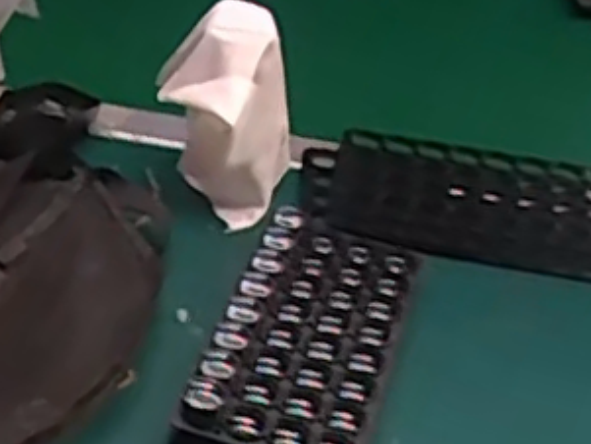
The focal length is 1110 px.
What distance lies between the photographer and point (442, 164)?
80.2 cm

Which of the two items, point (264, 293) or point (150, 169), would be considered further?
point (150, 169)

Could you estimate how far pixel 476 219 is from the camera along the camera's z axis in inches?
29.96

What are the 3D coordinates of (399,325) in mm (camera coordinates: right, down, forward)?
(60, 60, 654)

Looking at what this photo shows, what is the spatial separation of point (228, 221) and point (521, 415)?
231mm

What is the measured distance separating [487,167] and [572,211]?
0.07m

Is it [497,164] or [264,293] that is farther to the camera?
[497,164]

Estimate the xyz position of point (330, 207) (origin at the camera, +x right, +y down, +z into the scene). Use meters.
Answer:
(0.023, -0.010, 0.757)

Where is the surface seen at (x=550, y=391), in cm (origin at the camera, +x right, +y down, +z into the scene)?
(14.3, 9.6, 64.3)

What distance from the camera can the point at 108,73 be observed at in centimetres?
136.8

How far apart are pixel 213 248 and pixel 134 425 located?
160mm

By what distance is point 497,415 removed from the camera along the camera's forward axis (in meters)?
0.62

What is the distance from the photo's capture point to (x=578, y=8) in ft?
3.51

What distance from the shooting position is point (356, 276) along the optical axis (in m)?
0.68

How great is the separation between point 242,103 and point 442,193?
0.17 meters

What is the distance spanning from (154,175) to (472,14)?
59.5 centimetres

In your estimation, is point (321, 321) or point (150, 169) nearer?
point (321, 321)

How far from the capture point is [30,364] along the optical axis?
0.59m

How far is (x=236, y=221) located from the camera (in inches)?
29.03

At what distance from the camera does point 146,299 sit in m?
0.65

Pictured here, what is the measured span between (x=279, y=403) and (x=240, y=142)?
0.607ft
